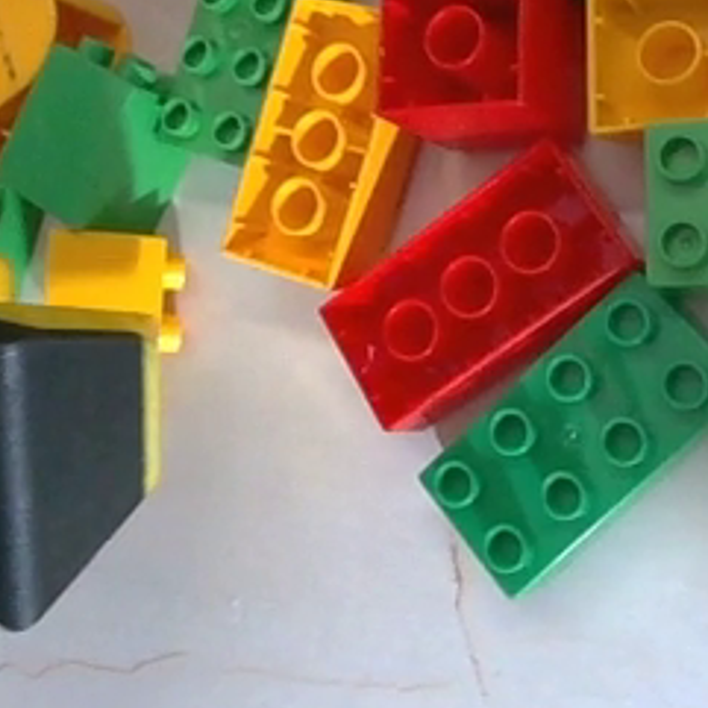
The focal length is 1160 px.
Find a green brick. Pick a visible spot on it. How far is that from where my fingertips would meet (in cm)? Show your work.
Where the fingertips would meet: pixel (384, 601), depth ≈ 9.4 cm
Green brick: pixel (591, 430), depth ≈ 22.6 cm
Ahead = object depth − fingertip depth = 22.6 − 9.4 = 13.2 cm
Right of the fingertips ≈ 4.3 cm
Down from the fingertips ≈ 1.4 cm
Total distance = √(ahead² + right² + down²) = √(13.2² + 4.3² + 1.4²) = 14.0 cm
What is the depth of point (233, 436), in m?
0.286
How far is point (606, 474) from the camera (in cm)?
22.3
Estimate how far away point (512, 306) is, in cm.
23.7
